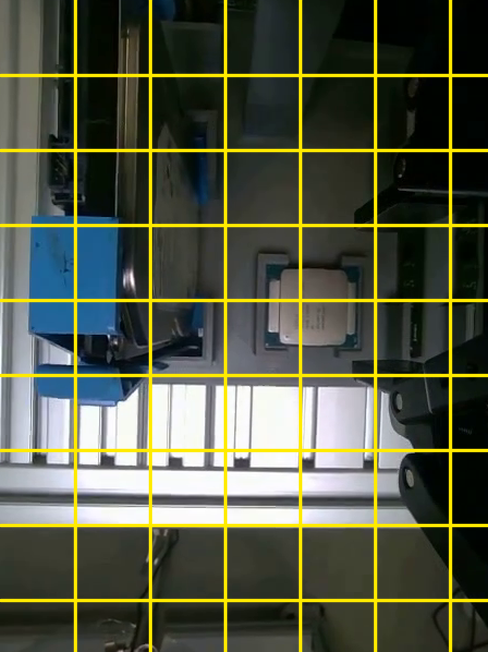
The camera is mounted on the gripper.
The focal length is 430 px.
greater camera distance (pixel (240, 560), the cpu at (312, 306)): pixel (240, 560)
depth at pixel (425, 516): 0.089m
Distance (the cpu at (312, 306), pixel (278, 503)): 0.122m
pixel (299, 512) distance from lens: 0.257m
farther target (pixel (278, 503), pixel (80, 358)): pixel (278, 503)
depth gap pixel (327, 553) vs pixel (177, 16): 0.876m
